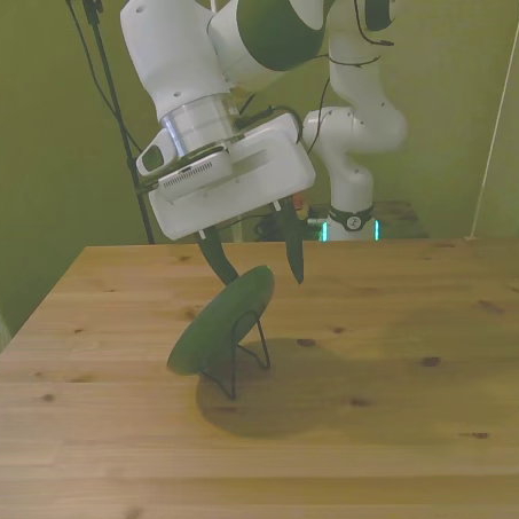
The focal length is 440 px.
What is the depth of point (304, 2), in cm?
44.5
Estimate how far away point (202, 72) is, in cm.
45.9
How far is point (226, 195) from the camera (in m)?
0.498
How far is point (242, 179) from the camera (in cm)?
48.5
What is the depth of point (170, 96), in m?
0.456
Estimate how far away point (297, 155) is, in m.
0.460
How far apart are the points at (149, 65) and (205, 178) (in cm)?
12.5
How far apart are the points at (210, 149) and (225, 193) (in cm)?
5.0
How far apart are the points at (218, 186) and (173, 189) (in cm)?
6.1
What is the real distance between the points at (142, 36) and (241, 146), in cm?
14.2
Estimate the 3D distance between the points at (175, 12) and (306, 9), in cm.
13.1
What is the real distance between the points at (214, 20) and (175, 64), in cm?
8.9
